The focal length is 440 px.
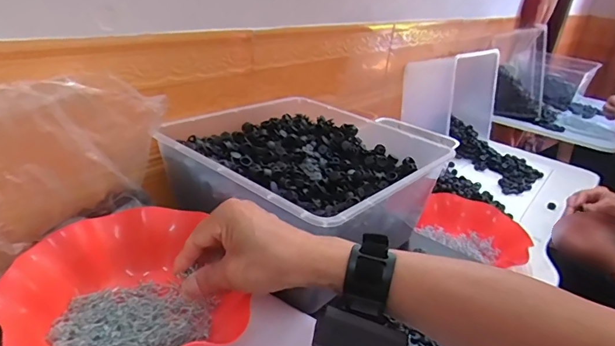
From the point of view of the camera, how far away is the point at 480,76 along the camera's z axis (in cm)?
123.7

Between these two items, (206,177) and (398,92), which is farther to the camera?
(398,92)

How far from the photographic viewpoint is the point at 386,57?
3.345 ft

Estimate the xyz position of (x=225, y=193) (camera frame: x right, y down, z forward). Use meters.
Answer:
(-0.091, 0.022, 0.484)

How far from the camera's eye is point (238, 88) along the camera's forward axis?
668mm

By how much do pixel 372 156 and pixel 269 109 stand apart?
18.5 centimetres

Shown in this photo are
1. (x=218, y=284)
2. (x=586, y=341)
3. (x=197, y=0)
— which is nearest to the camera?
(x=586, y=341)

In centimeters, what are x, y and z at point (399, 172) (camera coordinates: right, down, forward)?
(12.9, 0.0, 61.3)

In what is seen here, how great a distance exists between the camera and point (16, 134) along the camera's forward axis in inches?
15.83

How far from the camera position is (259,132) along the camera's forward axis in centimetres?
66.2

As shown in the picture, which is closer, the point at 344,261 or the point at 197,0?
the point at 344,261

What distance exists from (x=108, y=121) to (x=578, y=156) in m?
1.37

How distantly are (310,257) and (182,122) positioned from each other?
319 millimetres

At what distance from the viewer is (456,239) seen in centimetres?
82.3

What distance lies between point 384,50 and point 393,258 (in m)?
0.75

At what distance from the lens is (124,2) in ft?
5.75

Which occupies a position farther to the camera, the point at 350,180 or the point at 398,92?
the point at 398,92

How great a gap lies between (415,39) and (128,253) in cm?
86.6

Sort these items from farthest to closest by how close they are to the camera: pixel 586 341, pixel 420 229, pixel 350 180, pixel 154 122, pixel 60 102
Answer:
pixel 420 229, pixel 350 180, pixel 154 122, pixel 60 102, pixel 586 341

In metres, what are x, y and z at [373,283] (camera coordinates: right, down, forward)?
(0.052, 0.088, 0.346)

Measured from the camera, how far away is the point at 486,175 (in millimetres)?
1134

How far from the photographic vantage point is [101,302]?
436mm

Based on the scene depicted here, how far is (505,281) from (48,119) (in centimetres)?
41.6
